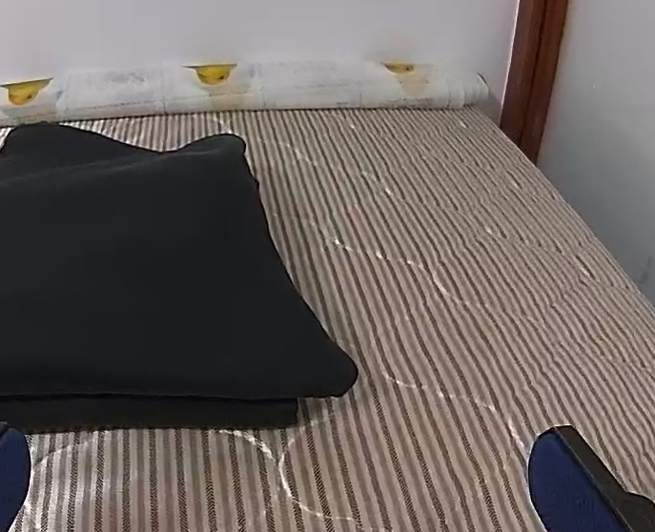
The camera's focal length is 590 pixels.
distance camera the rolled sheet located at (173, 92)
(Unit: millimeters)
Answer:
715 mm
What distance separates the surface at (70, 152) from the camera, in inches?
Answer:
23.6 in
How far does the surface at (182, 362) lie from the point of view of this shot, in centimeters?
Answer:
34.2 cm
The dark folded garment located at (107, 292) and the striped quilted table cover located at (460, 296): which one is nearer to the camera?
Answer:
the dark folded garment
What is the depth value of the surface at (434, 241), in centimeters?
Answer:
54.5 cm
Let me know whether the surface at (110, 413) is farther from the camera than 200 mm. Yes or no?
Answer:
yes
